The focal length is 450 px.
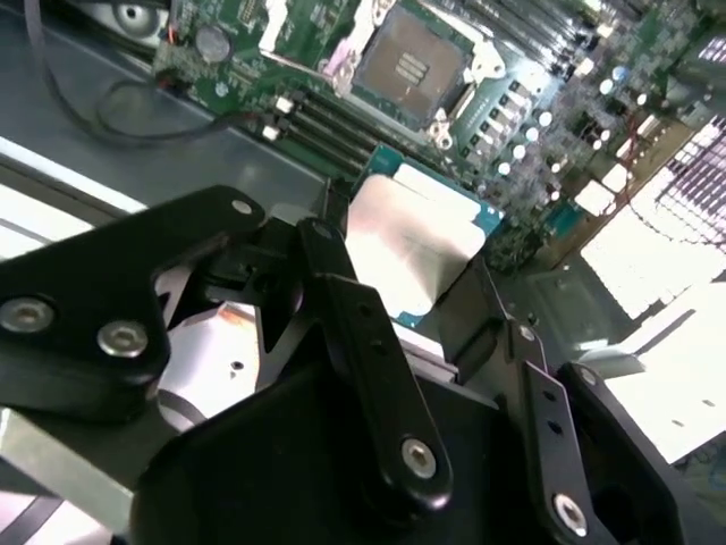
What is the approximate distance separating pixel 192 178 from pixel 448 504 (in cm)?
20.8

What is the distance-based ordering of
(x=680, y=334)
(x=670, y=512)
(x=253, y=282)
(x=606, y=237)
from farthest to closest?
1. (x=606, y=237)
2. (x=680, y=334)
3. (x=253, y=282)
4. (x=670, y=512)

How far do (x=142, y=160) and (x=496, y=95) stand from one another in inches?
8.54

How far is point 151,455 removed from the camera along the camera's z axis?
6.3 cm

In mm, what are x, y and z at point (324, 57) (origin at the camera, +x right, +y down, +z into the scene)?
(-23, -133, 281)

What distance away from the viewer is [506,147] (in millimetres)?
311

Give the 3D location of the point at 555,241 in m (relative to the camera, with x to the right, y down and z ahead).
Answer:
(0.143, -0.020, 0.329)

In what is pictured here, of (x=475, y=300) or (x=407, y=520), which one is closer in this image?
(x=407, y=520)

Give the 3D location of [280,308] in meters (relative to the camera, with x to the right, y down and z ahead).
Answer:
(-0.020, 0.010, 0.112)

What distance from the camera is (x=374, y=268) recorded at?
0.15m

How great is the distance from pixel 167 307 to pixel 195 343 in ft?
1.08

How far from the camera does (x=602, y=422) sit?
0.336ft

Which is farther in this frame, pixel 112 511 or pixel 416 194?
pixel 416 194

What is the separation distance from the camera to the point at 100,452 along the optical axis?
0.201 ft

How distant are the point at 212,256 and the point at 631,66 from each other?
0.30 metres

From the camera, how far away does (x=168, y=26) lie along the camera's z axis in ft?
0.87

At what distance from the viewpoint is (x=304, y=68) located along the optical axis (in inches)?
10.98

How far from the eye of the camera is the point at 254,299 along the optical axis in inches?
4.37

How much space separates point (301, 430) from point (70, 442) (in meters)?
0.03

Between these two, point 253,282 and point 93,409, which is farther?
point 253,282

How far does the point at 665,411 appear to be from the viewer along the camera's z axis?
513 mm

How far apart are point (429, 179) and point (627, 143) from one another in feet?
0.73

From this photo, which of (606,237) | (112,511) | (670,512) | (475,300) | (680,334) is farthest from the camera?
(606,237)
